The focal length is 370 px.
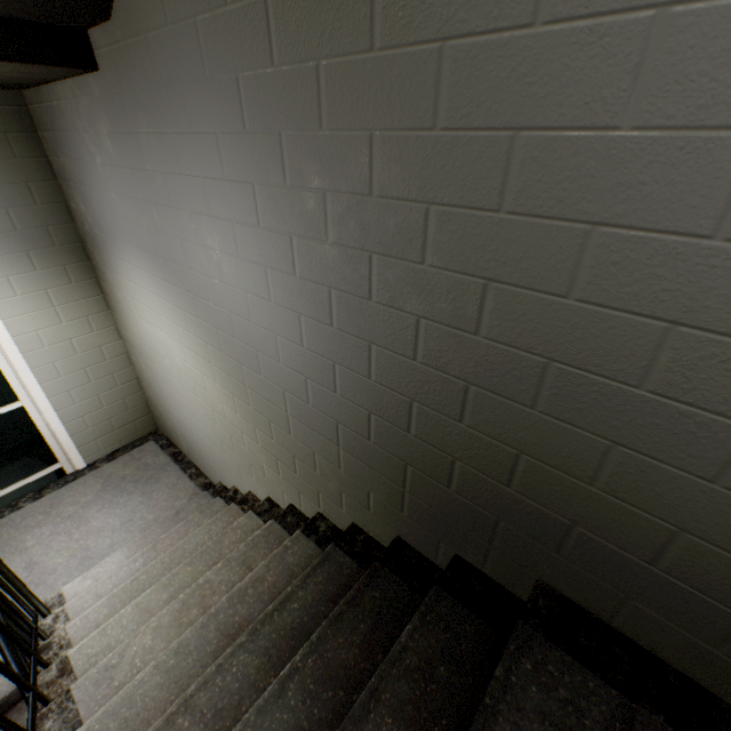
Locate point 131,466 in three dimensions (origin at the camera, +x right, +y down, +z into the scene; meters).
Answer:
(-2.56, 1.11, 4.00)

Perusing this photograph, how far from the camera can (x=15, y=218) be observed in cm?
294

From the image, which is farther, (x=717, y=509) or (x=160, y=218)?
(x=160, y=218)

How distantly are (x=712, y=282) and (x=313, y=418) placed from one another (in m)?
1.57

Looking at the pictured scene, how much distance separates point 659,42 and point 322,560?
6.97ft

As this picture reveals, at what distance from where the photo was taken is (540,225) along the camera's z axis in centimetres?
83

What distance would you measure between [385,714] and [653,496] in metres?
1.02

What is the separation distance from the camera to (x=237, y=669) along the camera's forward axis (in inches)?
59.1

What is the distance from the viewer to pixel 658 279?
2.41ft

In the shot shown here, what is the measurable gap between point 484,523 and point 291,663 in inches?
35.3

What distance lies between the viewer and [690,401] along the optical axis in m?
0.78

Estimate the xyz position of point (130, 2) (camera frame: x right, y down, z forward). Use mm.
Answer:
(-941, -1454, 1466)

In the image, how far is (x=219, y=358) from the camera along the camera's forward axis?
2.36 metres

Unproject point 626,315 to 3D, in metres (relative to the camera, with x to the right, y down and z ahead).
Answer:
(0.57, -0.11, 0.80)

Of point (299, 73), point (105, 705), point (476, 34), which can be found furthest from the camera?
point (105, 705)

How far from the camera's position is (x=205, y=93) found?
1.40 meters

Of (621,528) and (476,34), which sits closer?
(476,34)

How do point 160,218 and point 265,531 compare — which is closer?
point 160,218

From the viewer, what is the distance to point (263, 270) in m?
1.63

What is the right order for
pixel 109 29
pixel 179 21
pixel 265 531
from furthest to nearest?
pixel 265 531
pixel 109 29
pixel 179 21

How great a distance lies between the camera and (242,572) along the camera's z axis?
7.14 feet

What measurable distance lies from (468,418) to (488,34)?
97 cm

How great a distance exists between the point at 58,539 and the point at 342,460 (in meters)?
3.18
